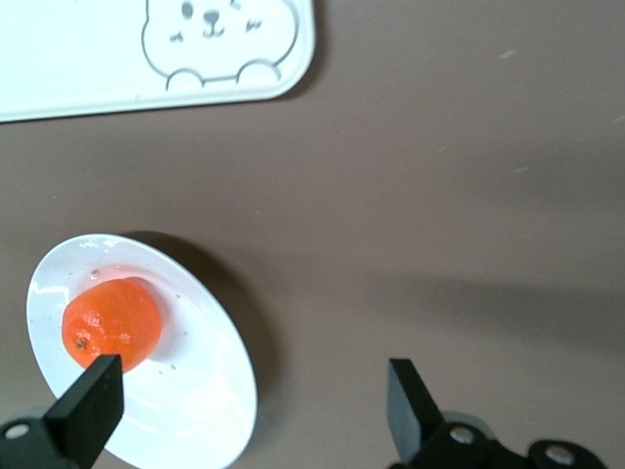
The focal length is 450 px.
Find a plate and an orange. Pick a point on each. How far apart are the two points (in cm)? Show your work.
Plate: at (185, 426), depth ≈ 39.2 cm
Orange: at (113, 317), depth ≈ 33.7 cm
Offset across the image ≈ 11.7 cm
Depth offset = 39.2 − 33.7 = 5.5 cm
Straight-line distance = √(offset across the image² + depth offset²) = √(11.7² + 5.5²) = 12.9 cm
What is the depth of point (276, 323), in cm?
34.5
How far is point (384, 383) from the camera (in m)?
0.326
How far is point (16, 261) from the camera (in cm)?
43.7
